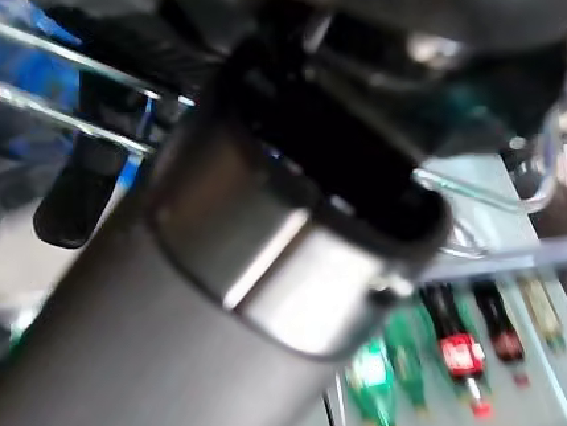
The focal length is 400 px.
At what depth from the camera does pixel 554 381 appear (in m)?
0.975

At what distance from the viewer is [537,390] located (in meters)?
0.948

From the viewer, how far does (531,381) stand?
37.63 inches

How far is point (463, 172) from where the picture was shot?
3.938 ft

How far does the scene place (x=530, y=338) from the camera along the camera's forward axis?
3.337 ft

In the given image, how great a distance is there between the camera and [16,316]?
43.7cm

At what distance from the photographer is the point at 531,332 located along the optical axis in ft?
3.359

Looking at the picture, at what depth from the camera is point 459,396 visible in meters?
0.882

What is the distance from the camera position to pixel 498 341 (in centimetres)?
95.0
